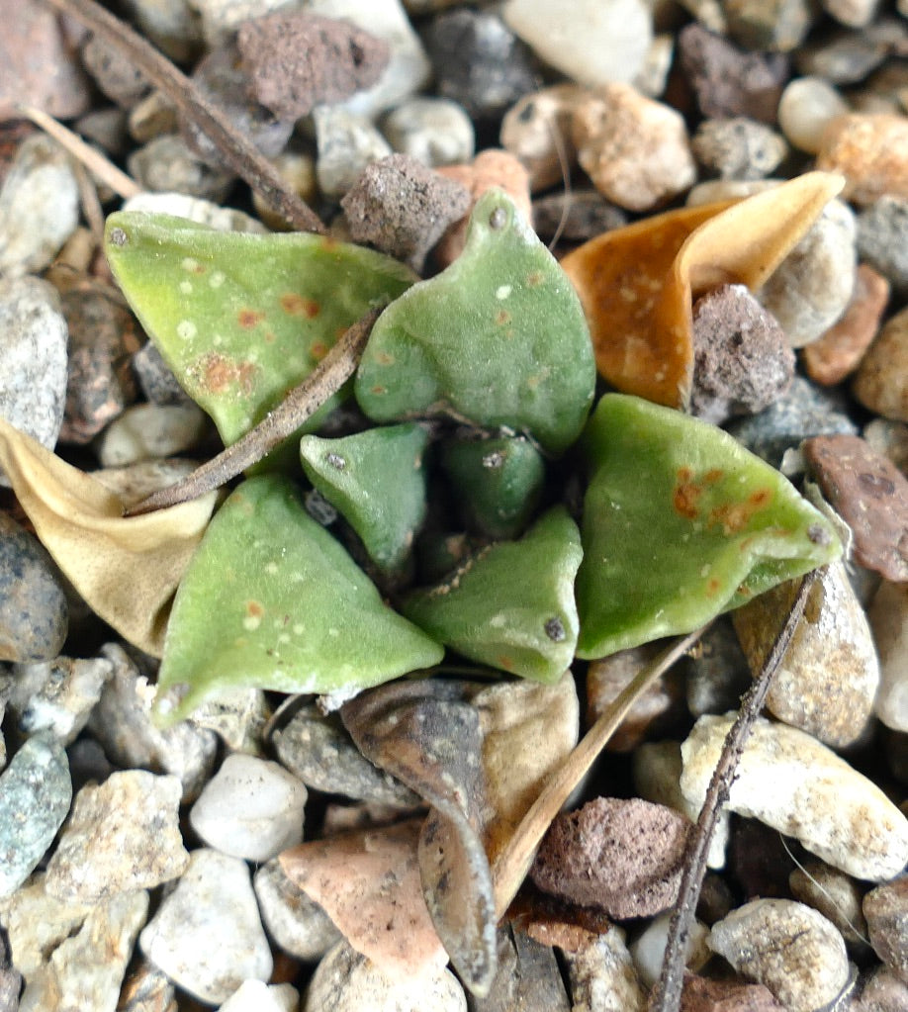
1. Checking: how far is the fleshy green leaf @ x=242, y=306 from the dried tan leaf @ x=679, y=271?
28 mm
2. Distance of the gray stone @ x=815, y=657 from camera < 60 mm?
No
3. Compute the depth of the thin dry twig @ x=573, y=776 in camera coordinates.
87 mm
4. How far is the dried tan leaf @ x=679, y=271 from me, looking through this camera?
89 mm
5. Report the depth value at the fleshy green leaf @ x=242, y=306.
89 mm
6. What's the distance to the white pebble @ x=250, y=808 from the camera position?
91 mm
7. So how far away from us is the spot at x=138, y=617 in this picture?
87 mm
